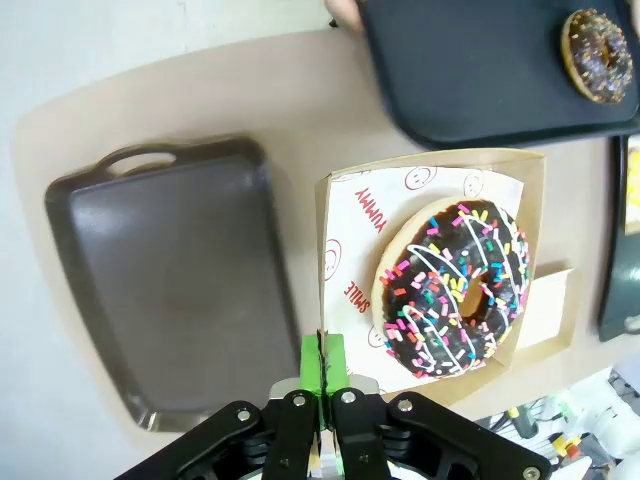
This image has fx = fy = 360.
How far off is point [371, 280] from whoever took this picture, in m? Roughly 0.153 m from the viewpoint.
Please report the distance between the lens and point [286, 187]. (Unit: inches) It's 15.3 in away.
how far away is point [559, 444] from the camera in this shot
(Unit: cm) 78.3 cm.
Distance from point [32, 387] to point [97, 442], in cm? Close to 16.1 cm.
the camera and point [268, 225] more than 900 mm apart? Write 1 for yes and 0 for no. 0
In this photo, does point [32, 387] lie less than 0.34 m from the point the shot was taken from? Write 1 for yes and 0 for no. 0
